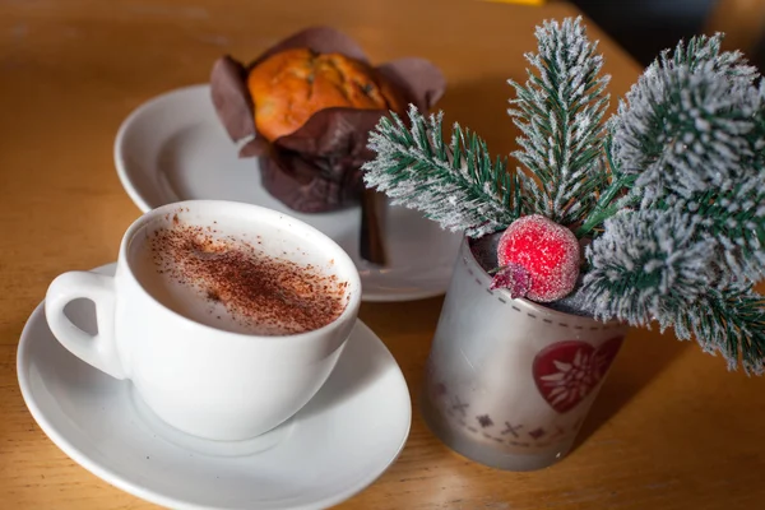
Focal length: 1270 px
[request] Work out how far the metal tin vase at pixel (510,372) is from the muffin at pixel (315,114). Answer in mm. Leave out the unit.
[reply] 200
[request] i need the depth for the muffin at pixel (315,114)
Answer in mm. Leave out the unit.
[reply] 630
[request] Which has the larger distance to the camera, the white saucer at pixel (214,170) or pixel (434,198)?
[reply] white saucer at pixel (214,170)
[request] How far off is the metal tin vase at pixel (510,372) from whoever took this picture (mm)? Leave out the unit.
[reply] 488
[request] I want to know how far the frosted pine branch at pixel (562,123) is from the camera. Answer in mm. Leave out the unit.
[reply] 484
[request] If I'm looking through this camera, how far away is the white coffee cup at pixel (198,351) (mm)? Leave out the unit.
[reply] 442
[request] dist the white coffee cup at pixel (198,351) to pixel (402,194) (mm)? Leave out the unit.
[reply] 97
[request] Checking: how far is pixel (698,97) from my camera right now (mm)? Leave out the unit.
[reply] 419
